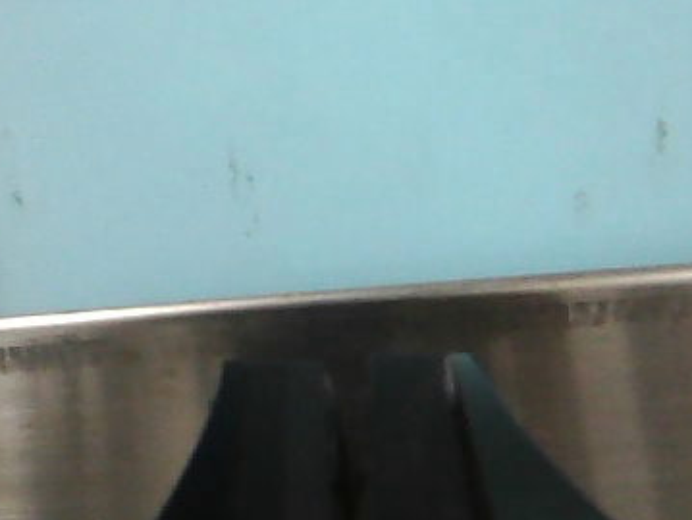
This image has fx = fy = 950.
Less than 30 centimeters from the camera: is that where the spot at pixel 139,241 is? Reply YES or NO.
YES
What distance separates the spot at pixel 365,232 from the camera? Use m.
0.229 meters, roughly.
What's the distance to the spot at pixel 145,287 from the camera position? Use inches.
Its depth is about 9.2 inches.
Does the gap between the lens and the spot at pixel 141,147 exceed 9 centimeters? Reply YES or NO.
YES
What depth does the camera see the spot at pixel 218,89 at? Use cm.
About 21.5 centimeters.
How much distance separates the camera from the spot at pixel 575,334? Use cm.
I'd estimate 21.8 centimeters.
